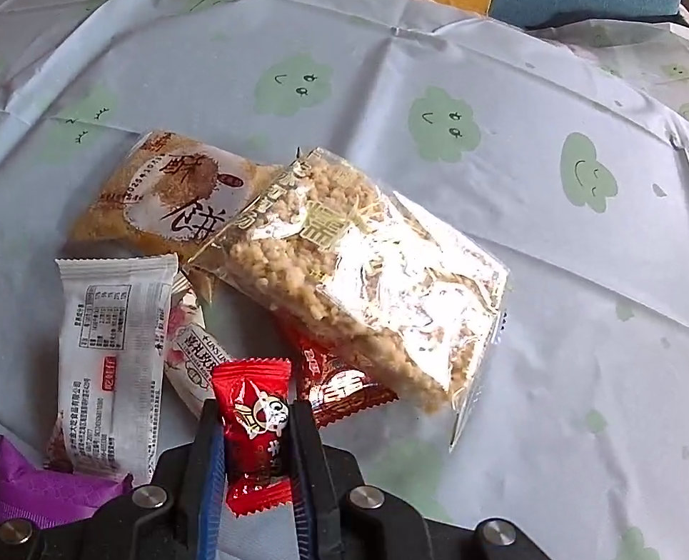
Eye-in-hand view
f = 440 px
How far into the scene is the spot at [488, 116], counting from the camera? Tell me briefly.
0.255 meters, roughly.
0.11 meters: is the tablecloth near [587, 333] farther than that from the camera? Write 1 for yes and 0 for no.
1
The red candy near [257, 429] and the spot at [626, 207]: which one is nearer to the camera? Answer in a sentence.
The red candy near [257, 429] sits closer.
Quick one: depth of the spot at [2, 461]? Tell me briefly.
Looks like 0.108 meters.
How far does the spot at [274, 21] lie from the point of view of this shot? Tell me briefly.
About 0.281 meters.
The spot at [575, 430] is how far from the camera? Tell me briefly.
0.166 meters.
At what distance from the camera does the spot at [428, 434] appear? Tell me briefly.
0.159 meters, roughly.
